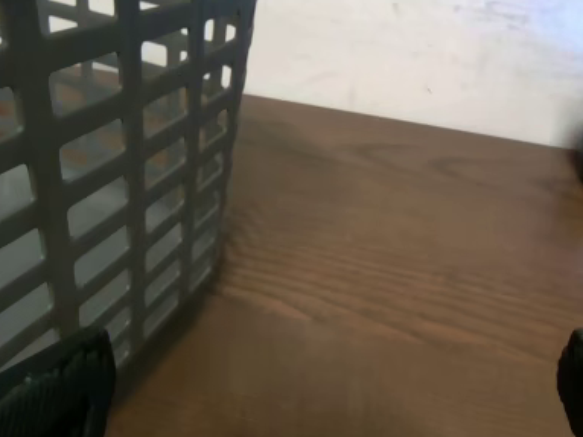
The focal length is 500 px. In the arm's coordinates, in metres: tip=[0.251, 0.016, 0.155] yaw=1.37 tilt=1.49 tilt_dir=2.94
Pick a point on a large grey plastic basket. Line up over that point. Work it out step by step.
Large grey plastic basket: pixel (23, 142)
Where the gripper would land: below the image
Gap right in the image ≈ -0.081 m
Gap up in the image ≈ 0.049 m
Image right, in the arm's axes = (cos(yaw), sin(yaw)) = (cos(1.37), sin(1.37)) = (0.199, 0.980)
Image up, in the arm's axes = (-sin(yaw), cos(yaw)) = (-0.980, 0.199)
Move = gap right × image right + gap up × image up = -0.081 × (0.199, 0.980) + 0.049 × (-0.980, 0.199) = (-0.064, -0.070) m
Goal = tip + move = (0.251, 0.016) + (-0.064, -0.070) = (0.187, -0.054) m
Distance to move = √((-0.064)² + (-0.070)²) = 0.095 m
Lined up to begin with (within 0.02 m)? 0.095 ≥ 0.02, so no
